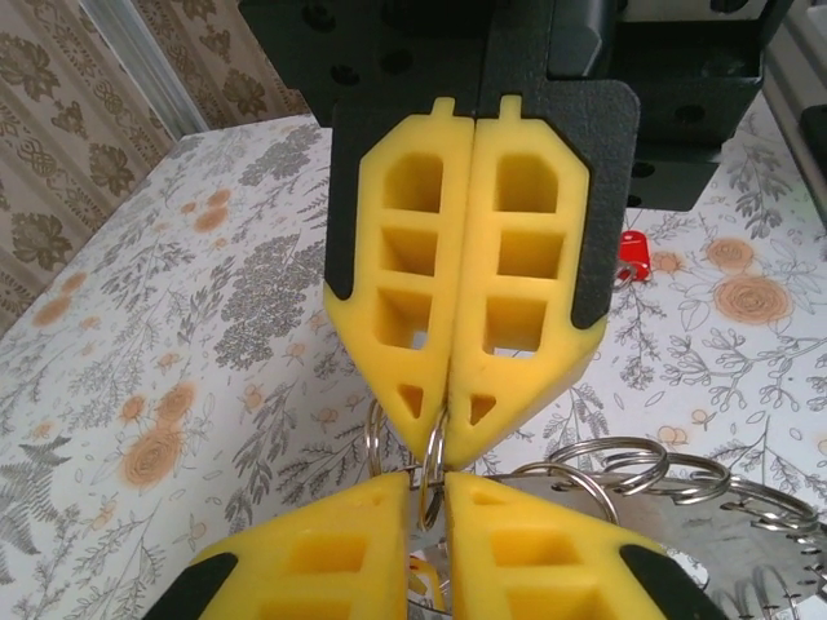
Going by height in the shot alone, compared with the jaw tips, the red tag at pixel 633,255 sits higher.
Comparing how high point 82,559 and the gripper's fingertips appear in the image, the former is lower.
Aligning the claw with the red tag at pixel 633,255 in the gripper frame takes 145 millimetres to the right and 43 millimetres down.
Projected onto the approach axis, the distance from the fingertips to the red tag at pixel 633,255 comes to 256 millimetres.
